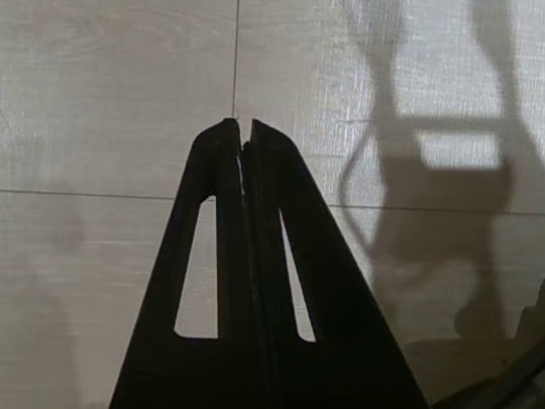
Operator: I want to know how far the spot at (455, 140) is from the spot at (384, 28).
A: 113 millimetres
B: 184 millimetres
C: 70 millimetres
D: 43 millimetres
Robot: A
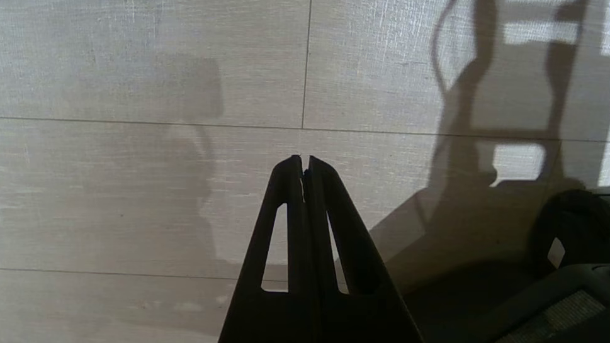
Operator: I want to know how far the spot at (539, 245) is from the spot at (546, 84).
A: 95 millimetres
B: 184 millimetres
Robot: B
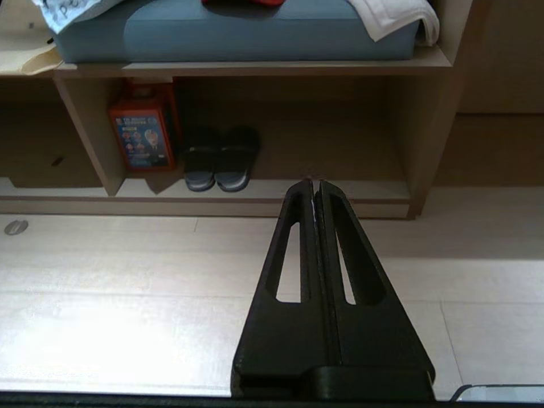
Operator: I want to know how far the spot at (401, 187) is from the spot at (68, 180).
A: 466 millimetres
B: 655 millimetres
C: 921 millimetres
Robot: C
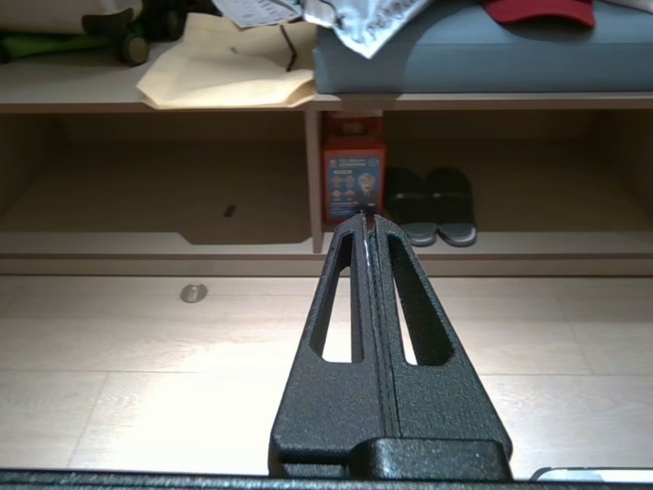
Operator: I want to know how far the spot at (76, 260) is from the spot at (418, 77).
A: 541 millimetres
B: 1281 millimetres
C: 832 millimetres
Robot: C
